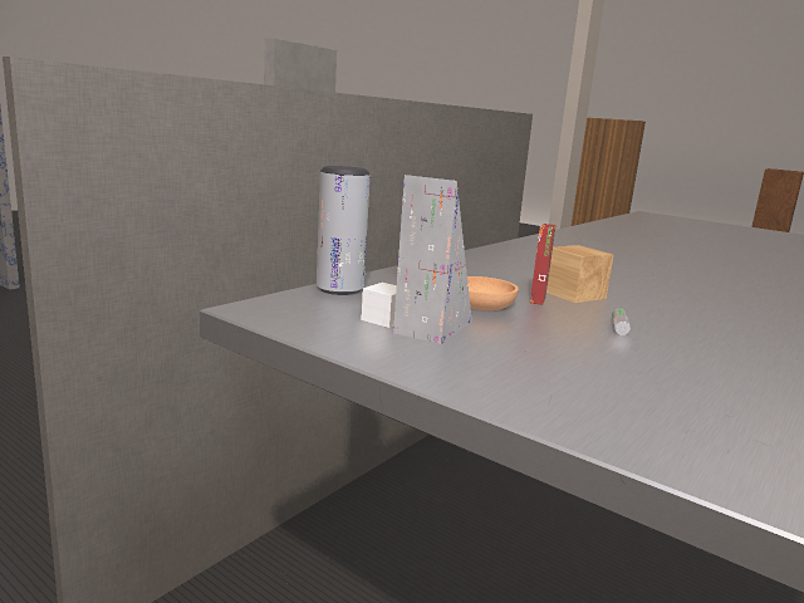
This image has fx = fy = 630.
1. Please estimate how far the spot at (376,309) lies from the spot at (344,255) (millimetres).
101
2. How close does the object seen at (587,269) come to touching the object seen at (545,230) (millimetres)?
20
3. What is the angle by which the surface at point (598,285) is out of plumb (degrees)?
0
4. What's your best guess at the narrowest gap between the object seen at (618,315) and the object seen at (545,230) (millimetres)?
75
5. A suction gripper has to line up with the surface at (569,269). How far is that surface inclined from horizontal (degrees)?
90
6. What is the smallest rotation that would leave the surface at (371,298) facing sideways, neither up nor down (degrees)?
1
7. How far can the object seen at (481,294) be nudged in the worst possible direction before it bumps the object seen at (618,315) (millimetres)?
100
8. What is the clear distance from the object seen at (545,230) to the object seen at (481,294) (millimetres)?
20
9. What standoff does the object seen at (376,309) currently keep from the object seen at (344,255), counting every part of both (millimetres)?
65
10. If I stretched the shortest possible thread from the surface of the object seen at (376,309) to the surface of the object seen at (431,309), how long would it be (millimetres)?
6
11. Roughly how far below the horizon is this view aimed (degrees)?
16
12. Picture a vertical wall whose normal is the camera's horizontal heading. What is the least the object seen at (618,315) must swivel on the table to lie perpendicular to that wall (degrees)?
13
